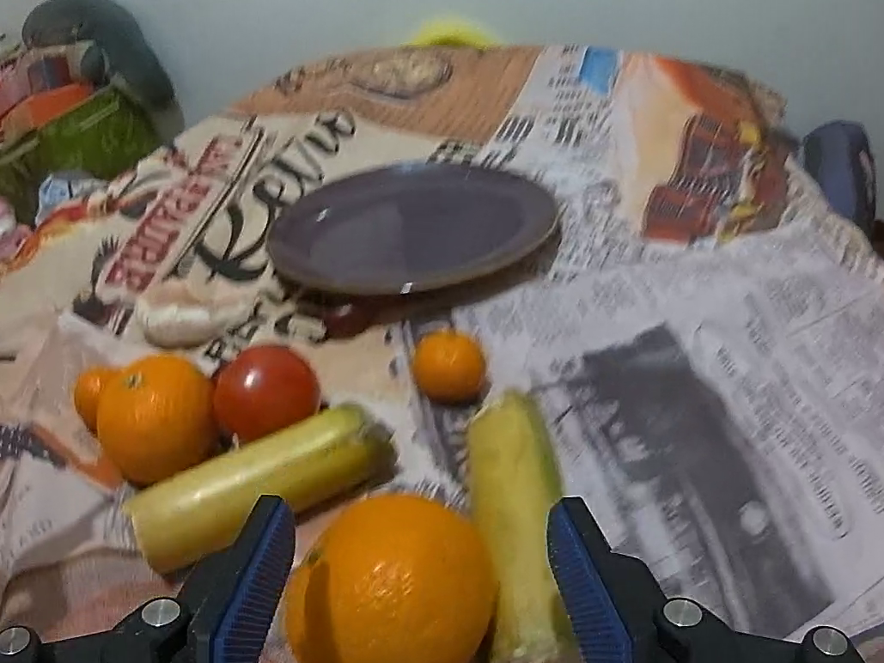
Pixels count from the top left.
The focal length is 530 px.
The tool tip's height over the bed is 68 mm.
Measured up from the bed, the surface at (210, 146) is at 20 mm.
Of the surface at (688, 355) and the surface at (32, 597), the surface at (688, 355) is lower.
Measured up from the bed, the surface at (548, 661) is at 25 mm.
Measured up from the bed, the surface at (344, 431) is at 31 mm.
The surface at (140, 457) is 27 mm above the bed.
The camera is 187 mm above the bed.
